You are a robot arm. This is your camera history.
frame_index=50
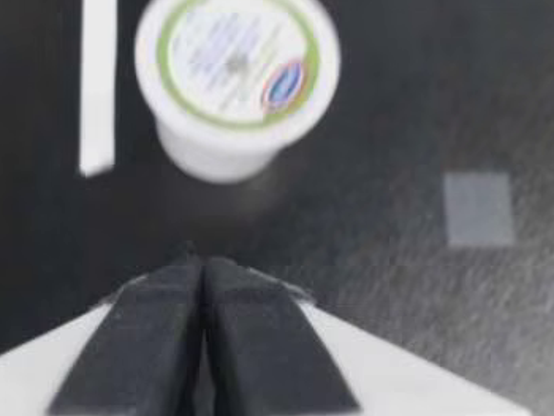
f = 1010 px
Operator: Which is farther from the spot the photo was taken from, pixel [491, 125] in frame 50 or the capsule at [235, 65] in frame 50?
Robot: Pixel [491, 125] in frame 50.
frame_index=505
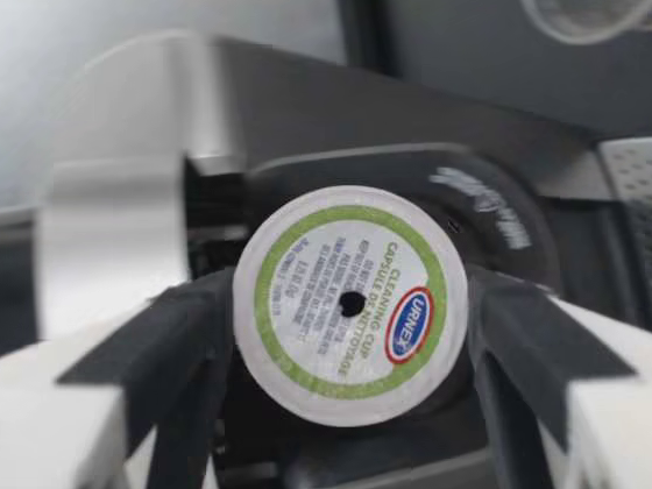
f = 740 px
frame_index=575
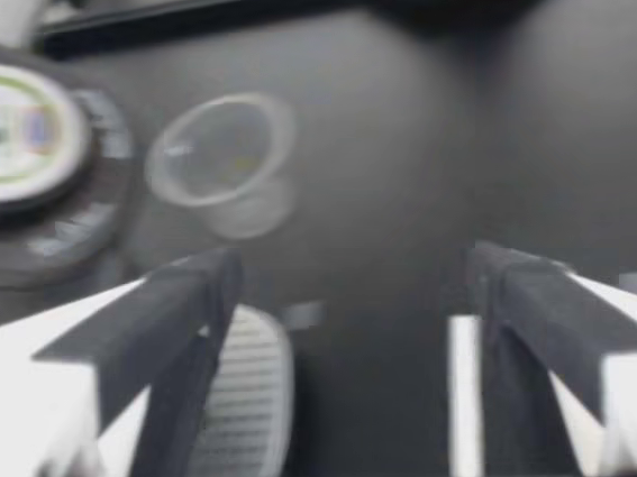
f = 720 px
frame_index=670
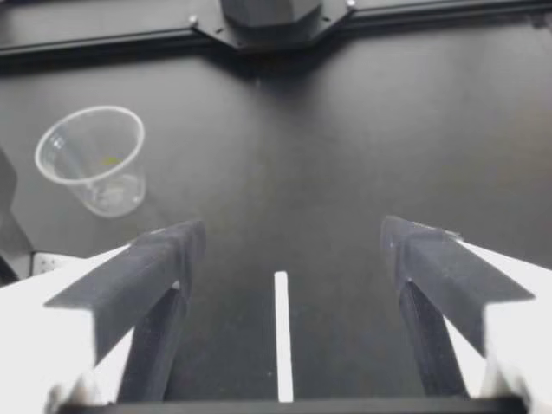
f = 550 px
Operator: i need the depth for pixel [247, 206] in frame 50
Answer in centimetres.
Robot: 27.4 centimeters.
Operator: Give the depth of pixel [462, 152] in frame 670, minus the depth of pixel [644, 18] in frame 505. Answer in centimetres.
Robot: 9.6 centimeters.
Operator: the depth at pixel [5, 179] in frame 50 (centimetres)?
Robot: 26.8 centimeters.
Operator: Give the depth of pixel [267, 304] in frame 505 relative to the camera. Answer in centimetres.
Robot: 12.4 centimeters.
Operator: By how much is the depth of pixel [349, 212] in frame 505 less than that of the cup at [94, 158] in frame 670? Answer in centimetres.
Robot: 41.4 centimeters.
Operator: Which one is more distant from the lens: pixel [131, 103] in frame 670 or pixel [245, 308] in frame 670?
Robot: Pixel [131, 103] in frame 670.
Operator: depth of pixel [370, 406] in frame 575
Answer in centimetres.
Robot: 42.0 centimeters.
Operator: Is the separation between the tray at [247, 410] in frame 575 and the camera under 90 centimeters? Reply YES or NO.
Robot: YES.
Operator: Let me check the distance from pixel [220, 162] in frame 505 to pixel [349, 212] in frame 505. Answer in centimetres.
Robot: 14.7 centimeters.
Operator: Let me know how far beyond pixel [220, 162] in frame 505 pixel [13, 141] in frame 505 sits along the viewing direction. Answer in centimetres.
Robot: 30.8 centimeters.
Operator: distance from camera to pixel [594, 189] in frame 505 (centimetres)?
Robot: 39.4 centimeters.
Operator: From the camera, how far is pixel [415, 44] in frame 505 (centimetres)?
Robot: 56.2 centimeters.
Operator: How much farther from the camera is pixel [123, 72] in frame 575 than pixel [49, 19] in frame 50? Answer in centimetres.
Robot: 36.7 centimeters.
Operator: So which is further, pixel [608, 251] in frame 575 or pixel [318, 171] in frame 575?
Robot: Pixel [318, 171] in frame 575.
